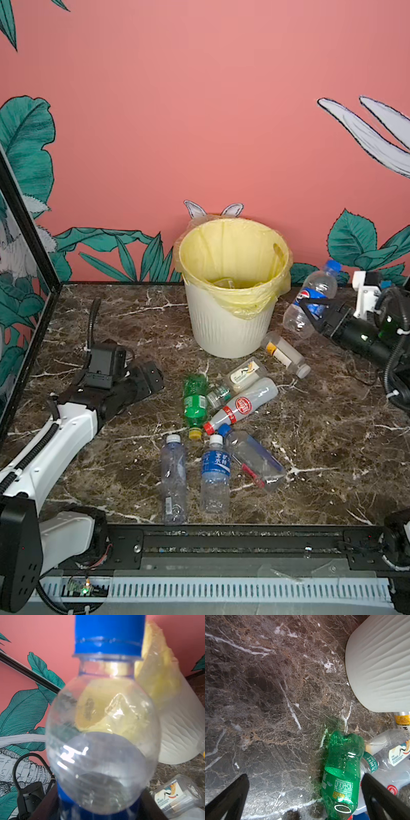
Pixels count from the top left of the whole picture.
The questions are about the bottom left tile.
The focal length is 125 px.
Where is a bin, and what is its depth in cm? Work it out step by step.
Position in the image: (186, 732)
Edge pixels: (151, 620), (190, 759)
Apparent span = sqrt((190 - 151)**2 + (759 - 620)**2) = 144 px
Physical span ~ 32.6 cm
Distance = focal length * physical span / apparent span = 125 * 32.6 / 144 = 28.3 cm
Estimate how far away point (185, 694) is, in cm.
25.3
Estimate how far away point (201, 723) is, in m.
0.298
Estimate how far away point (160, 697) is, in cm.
20.2
